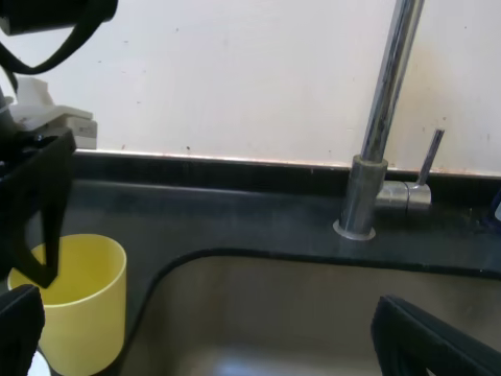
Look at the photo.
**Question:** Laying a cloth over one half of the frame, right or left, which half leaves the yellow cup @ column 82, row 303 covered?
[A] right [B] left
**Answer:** B

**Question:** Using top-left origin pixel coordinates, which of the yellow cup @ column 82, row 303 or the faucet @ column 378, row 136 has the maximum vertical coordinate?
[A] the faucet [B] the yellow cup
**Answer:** B

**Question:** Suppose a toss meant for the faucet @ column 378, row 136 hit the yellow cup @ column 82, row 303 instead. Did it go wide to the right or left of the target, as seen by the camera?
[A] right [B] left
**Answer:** B

